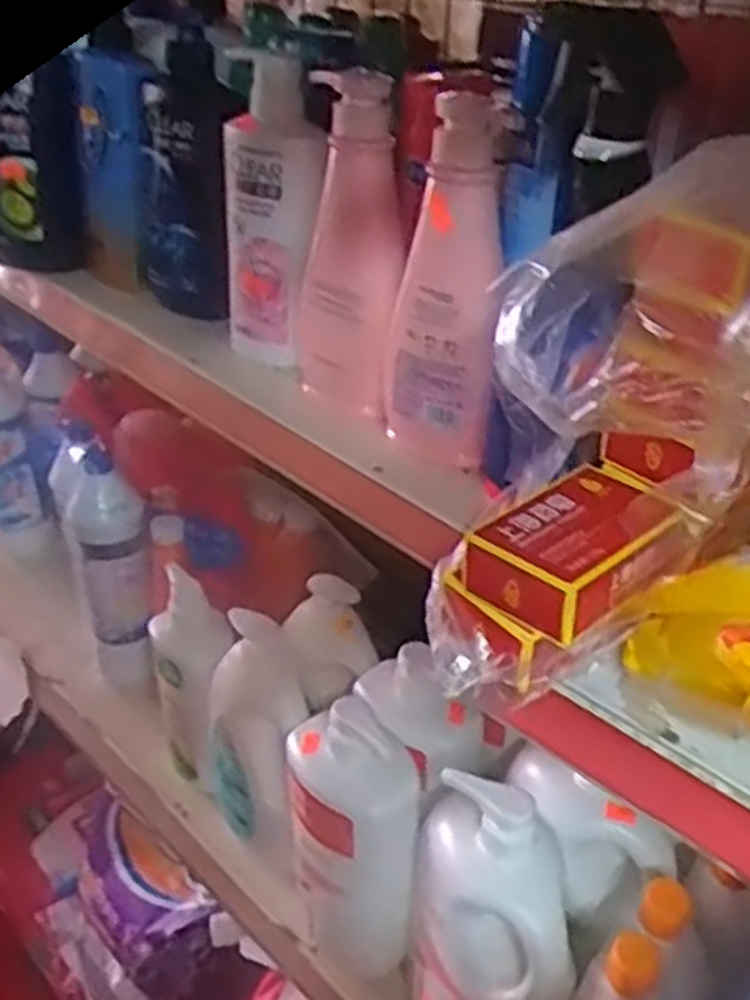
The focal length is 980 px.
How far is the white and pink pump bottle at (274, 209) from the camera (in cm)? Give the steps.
Edge pixels: (274, 51), (274, 367)
Actual span: about 22.0 cm
Apparent span = 367 - 51 = 316 px
Distance from the camera = focal length * actual span / apparent span = 980 * 22.0 / 316 = 68.2 cm
